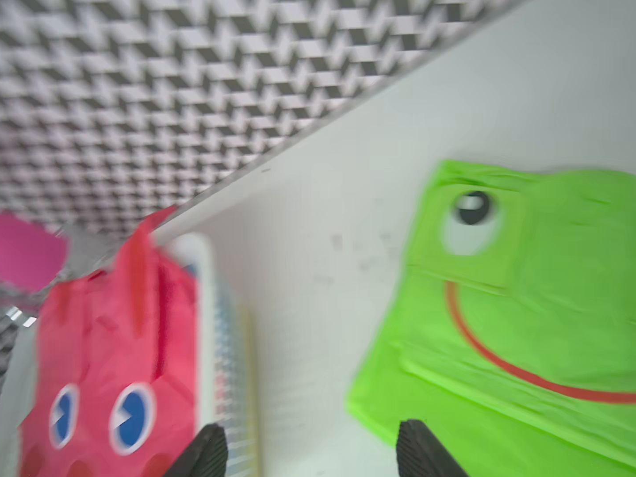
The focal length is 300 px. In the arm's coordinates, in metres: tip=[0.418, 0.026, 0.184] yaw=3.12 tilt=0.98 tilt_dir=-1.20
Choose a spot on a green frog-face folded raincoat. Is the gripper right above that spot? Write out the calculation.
Green frog-face folded raincoat: at (559, 307)
Going straight down, the gripper lands at: (392, 412)
Gap right in the picture ≈ 0.113 m
Gap up in the picture ≈ 0.061 m
Picture right, in the arm's axes = (cos(yaw), sin(yaw)) = (cos(3.12), sin(3.12)) = (-1.000, 0.022)
Picture up, in the arm's axes = (-sin(yaw), cos(yaw)) = (-0.022, -1.000)
Move = gap right × picture right + gap up × picture up = 0.113 × (-1.000, 0.022) + 0.061 × (-0.022, -1.000) = (-0.114, -0.059) m
Target = tip + move = (0.418, 0.026) + (-0.114, -0.059) = (0.304, -0.033) m
Distance to move = √((-0.114)² + (-0.059)²) = 0.128 m
Lined up (within 0.02 m)? 0.128 ≥ 0.02, so no
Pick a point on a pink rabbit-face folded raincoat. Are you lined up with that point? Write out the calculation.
Pink rabbit-face folded raincoat: at (109, 353)
Going straight down, the gripper lands at: (392, 412)
Gap right in the picture ≈ -0.234 m
Gap up in the picture ≈ 0.042 m
Picture right, in the arm's axes = (cos(yaw), sin(yaw)) = (cos(3.12), sin(3.12)) = (-1.000, 0.022)
Picture up, in the arm's axes = (-sin(yaw), cos(yaw)) = (-0.022, -1.000)
Move = gap right × picture right + gap up × picture up = -0.234 × (-1.000, 0.022) + 0.042 × (-0.022, -1.000) = (0.233, -0.047) m
Target = tip + move = (0.418, 0.026) + (0.233, -0.047) = (0.651, -0.021) m
Distance to move = √(0.233² + (-0.047)²) = 0.238 m
Lined up (within 0.02 m)? 0.238 ≥ 0.02, so no
